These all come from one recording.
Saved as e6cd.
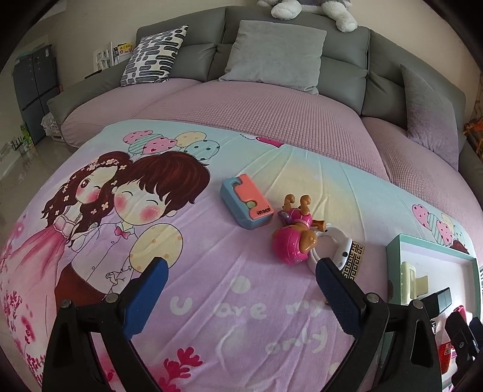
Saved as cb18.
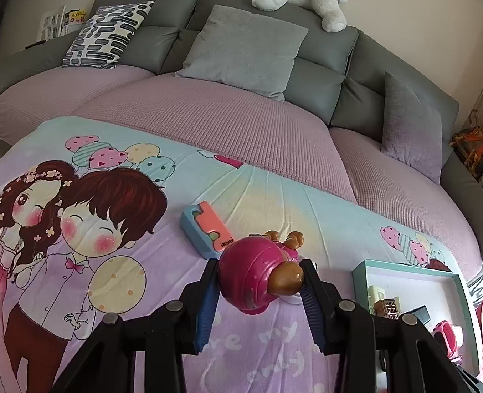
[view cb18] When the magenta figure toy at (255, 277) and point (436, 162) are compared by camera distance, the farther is point (436, 162).
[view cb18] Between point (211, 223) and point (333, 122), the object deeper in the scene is point (333, 122).
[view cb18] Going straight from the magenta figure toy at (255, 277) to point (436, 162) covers 1072 millimetres.
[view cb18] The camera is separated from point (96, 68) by 668 millimetres.
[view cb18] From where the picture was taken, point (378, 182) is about 509 millimetres away.
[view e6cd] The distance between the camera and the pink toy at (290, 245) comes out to 158 millimetres.
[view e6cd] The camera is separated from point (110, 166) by 259 millimetres.
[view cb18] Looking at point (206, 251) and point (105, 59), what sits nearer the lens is point (206, 251).
